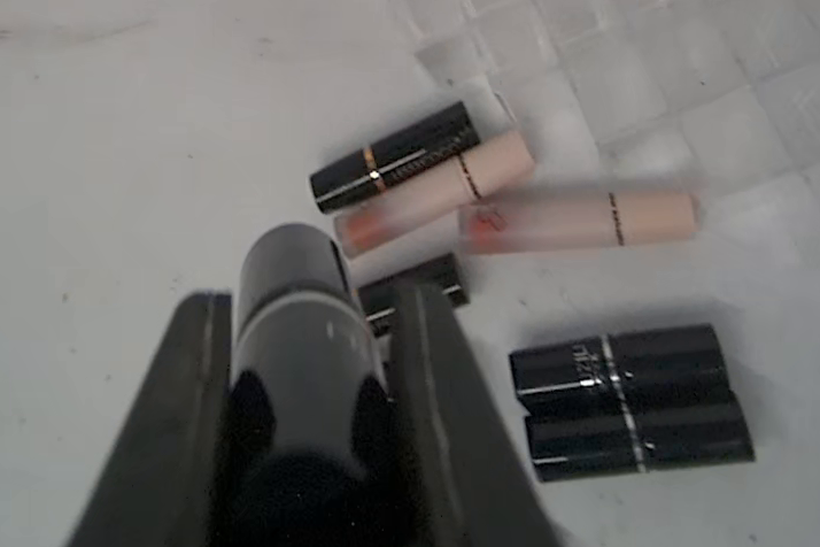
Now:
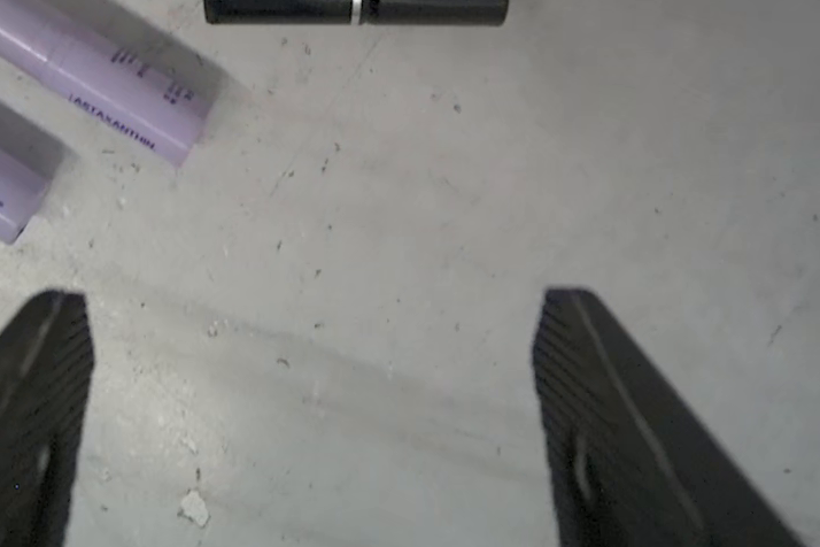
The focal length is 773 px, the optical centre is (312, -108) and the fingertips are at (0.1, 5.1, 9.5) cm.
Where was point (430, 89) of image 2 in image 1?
[724, 524]
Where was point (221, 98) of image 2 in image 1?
out of view
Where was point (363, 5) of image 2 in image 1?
[643, 453]
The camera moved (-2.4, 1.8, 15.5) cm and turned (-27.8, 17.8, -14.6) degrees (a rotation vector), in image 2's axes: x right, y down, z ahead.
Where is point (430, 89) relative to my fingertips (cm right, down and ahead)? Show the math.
Same point in image 1: (724, 524)
Lens distortion: small, but non-square pixels can throw off triangulation
Depth ≈ 20.8 cm
Right of the camera ≈ 3.2 cm
Down from the camera ≈ 4.9 cm
From the fingertips = (right, down, depth) − fingertips = (3.2, 4.9, 20.8) − (0.1, 5.1, 9.5) = (3.1, -0.2, 11.3) cm
Between the fingers? no
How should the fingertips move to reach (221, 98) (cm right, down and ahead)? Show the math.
Same point in image 1: out of view, so can't triangulate
Depth ≈ 20.8 cm
Right of the camera ≈ -2.5 cm
Down from the camera ≈ 5.2 cm
From the fingertips = (right, down, depth) − fingertips = (-2.5, 5.2, 20.8) − (0.1, 5.1, 9.5) = (-2.6, 0.1, 11.3) cm
Between the fingers? no
